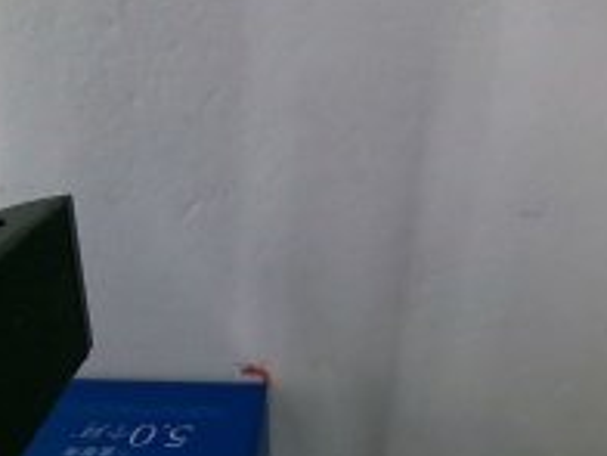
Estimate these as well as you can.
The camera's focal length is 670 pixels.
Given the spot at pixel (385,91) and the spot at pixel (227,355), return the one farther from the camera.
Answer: The spot at pixel (227,355).
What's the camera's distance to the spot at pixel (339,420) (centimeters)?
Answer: ~22.9 centimetres.
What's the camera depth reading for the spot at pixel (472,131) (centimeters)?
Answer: ~19.5 centimetres.
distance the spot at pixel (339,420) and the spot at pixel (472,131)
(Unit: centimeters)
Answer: ~10.6 centimetres.
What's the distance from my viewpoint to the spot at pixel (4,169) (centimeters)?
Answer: ~20.4 centimetres.
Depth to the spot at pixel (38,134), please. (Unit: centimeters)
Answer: ~20.0 centimetres.
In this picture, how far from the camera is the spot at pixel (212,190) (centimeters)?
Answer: ~20.4 centimetres.
